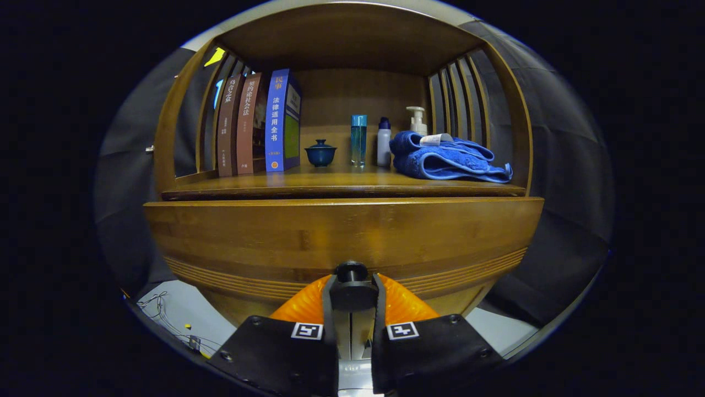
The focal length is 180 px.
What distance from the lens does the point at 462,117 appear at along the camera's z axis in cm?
33.3

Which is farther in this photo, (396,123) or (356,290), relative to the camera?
(396,123)

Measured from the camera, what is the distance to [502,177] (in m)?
0.216

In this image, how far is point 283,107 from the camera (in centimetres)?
30.4

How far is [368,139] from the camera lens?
0.488 meters

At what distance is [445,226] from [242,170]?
381mm

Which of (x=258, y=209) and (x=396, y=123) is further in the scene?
(x=396, y=123)

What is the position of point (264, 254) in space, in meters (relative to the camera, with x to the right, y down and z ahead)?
(-0.090, 0.055, 0.155)

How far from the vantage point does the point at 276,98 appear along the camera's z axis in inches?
11.48

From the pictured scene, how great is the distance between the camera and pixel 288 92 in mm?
310

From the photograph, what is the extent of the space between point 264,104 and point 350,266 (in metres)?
0.408

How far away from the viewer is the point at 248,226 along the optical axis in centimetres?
14.6

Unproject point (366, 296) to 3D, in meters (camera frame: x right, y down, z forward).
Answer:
(0.008, 0.082, 0.125)

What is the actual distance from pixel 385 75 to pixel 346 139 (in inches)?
11.39

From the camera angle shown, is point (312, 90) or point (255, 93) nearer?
point (255, 93)

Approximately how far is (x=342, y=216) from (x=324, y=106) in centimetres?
46.4

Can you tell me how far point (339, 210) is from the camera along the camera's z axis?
149 mm

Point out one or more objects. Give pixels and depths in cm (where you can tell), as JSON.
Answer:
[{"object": "drawer", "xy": [341, 236], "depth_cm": 15.6}, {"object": "white pump bottle", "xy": [417, 119], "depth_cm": 38.6}, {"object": "cabinet", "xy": [166, 137]}, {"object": "tall clear blue bottle", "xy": [358, 139]}, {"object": "small dark blue lidded cup", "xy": [321, 152], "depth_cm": 38.9}, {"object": "folded blue towel", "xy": [446, 161], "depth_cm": 20.6}]
